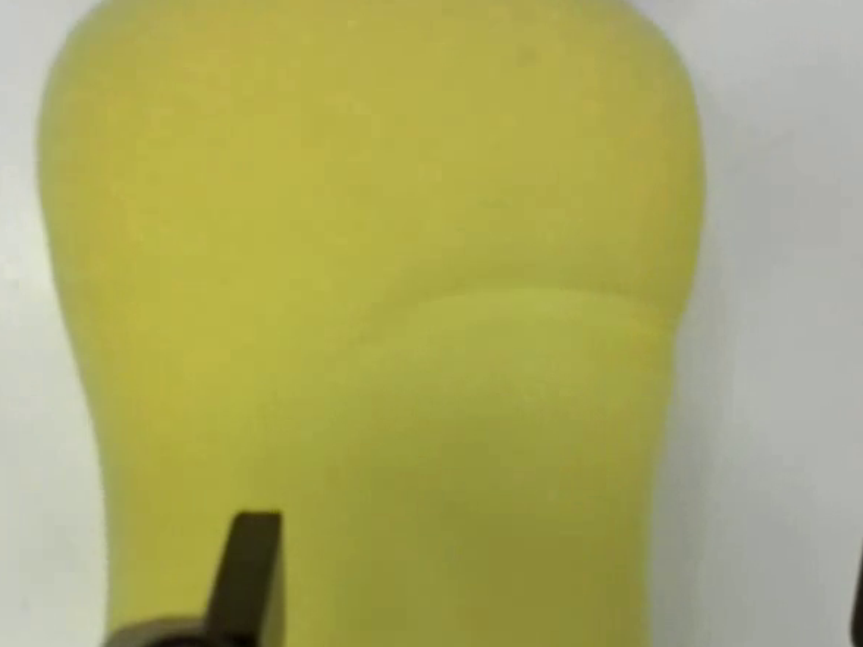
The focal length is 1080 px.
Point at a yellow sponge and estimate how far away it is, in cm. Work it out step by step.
Location: (374, 162)
Opposite edges: (75, 345), (670, 378)
Span in the image = √((670 − 75)² + (378 − 345)²) = 596 px
True span ≈ 11.0 cm
Depth = focal length × true span / span in the image = 1080 × 11.0 / 596 = 19.9 cm
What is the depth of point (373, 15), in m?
0.19
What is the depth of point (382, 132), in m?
0.19
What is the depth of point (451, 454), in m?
0.19
